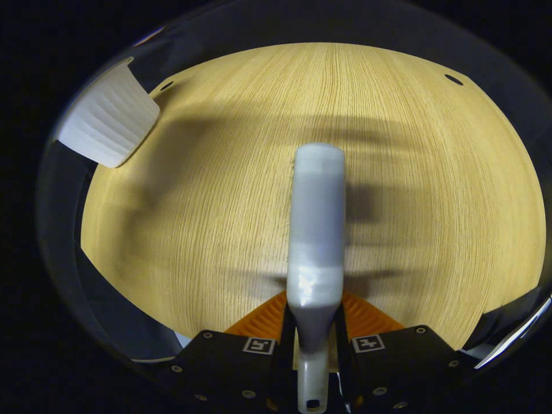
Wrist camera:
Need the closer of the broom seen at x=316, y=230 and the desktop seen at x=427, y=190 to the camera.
The broom.

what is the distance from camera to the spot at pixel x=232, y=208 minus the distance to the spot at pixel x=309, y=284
Around 7.5cm.

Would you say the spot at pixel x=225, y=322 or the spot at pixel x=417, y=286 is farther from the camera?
The spot at pixel x=225, y=322.

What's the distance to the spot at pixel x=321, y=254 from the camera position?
Around 9.5cm.

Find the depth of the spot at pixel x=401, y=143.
Around 14.0cm.

